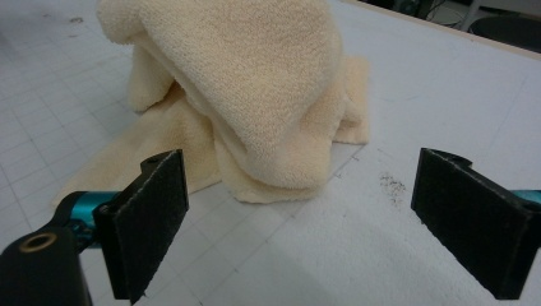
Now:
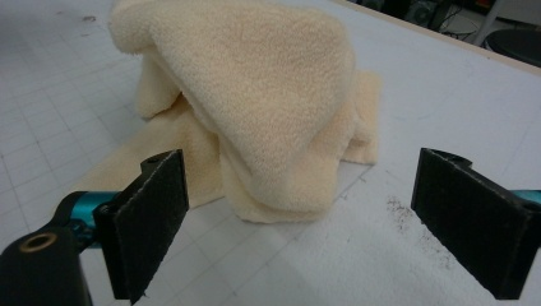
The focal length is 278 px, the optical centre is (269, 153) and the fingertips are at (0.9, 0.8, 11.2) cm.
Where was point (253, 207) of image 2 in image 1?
[249, 187]
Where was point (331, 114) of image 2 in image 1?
[320, 90]
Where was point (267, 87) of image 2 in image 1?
[257, 64]
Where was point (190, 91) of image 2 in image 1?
[182, 71]
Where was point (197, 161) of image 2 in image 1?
[192, 148]
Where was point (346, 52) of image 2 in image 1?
[332, 32]
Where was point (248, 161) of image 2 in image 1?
[242, 136]
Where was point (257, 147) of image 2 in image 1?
[250, 122]
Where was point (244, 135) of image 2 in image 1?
[237, 111]
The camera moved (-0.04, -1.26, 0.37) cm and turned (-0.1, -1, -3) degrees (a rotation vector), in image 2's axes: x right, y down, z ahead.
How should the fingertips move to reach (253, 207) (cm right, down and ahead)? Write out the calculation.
In image 1: (249, 187)
Lens distortion: small
With the camera's turn undone = (249, 187) rotated by (0.1, 1, 3) degrees = (252, 186)
Shift in y = 186 − 207 = -21 px
Pixels from centre = 186 − 153 = 33 px
Depth = (focal length × move down − pixels from centre × move ahead) ÷ shift = (278 × (-1.26) − 33 × 0.37) ÷ (-21) = (-350.28 − 12.21) ÷ (-21) = -362.49 ÷ (-21) = 17.3 cm
Right of the camera = (x − centre x) × depth ÷ focal length = (253 − 269) × 17.3 ÷ 278 = -1.0 cm
Down from the camera = (y − centre y) × depth ÷ focal length = (207 − 153) × 17.3 ÷ 278 = 3.4 cm
From the fingertips = (right, down, depth) − fingertips = (-1.0, 3.4, 17.3) − (0.9, 0.8, 11.2) = (-1.9, 2.6, 6.1) cm
Between the fingers? no
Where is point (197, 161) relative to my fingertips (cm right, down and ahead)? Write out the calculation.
In image 1: (192, 148)
Lens distortion: small
With the camera's turn undone = (192, 148) rotated by (0.1, 1, 3) degrees = (198, 144)
Shift in y = 144 − 161 = -17 px
Pixels from centre = 144 − 153 = -9 px
Depth = (focal length × move down − pixels from centre × move ahead) ÷ shift = (278 × (-1.26) − (-9) × 0.37) ÷ (-17) = (-350.28 − (-3.33)) ÷ (-17) = -346.95 ÷ (-17) = 20.4 cm
Right of the camera = (x − centre x) × depth ÷ focal length = (197 − 269) × 20.4 ÷ 278 = -5.3 cm
Down from the camera = (y − centre y) × depth ÷ focal length = (161 − 153) × 20.4 ÷ 278 = 0.6 cm
From the fingertips = (right, down, depth) − fingertips = (-5.3, 0.6, 20.4) − (0.9, 0.8, 11.2) = (-6.2, -0.2, 9.2) cm
Between the fingers? no
